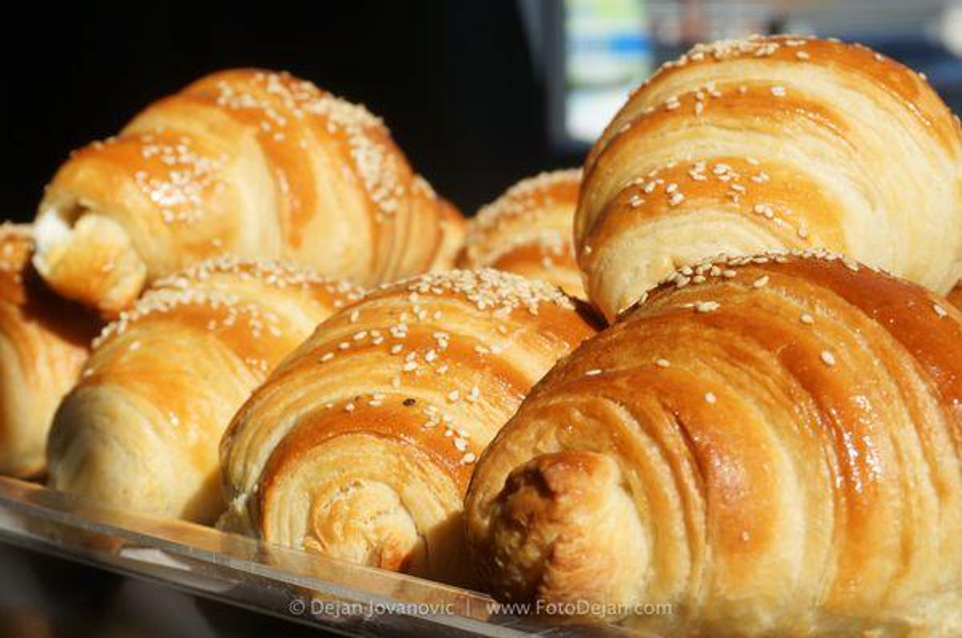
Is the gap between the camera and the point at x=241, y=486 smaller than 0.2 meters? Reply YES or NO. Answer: NO
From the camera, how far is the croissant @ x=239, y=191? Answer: 0.554 meters
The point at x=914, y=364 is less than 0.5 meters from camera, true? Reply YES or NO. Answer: YES
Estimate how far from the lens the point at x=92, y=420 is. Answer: 0.474 meters
